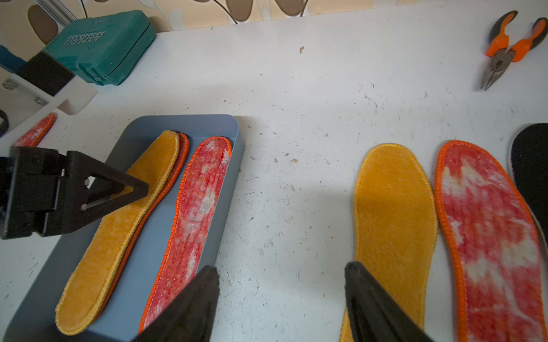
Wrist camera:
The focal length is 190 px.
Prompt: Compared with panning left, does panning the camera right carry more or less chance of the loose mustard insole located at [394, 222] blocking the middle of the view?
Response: More

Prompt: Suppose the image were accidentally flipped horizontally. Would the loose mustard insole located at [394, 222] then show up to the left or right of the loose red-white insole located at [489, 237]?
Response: Right

